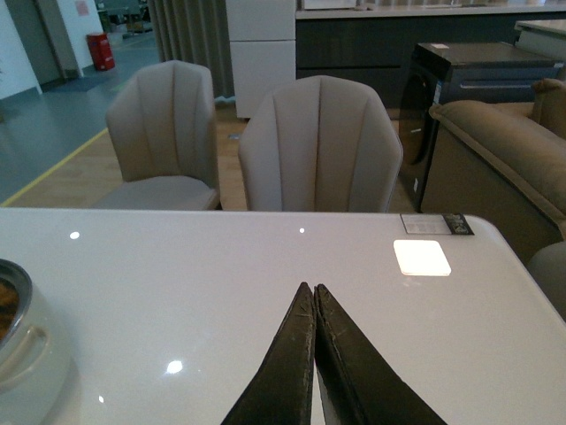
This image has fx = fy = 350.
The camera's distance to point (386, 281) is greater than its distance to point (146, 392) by 6.9 in.
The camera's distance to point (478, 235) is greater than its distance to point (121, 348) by 8.8 in.
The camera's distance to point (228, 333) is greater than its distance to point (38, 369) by 6.4 in.
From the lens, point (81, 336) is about 20.2 in away.
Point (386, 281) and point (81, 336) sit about 19.4 in from each other.
